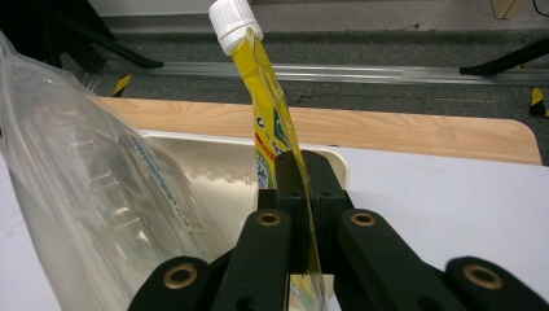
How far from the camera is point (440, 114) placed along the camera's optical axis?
1.037 m

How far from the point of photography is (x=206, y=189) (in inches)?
14.30

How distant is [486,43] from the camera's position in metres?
1.125

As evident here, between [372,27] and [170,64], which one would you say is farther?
[170,64]

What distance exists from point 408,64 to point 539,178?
37.84 inches

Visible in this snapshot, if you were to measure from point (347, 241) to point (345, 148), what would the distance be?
0.306 m

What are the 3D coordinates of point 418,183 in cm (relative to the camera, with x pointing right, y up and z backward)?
(17.1, -3.2, -32.9)

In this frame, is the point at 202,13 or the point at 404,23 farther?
the point at 202,13

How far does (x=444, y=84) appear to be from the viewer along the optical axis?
1091mm

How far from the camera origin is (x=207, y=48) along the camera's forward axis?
55.13 inches

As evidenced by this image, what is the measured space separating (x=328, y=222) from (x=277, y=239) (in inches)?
0.83

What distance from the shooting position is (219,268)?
0.063 meters

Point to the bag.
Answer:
(84,195)

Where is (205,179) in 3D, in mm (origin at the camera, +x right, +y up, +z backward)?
(-89, -31, -368)

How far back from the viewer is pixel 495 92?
1.039m

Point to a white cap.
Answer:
[235, 23]

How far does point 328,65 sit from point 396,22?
1.239 ft

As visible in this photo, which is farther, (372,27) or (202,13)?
(202,13)

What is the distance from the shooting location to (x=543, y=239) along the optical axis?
11.25 inches
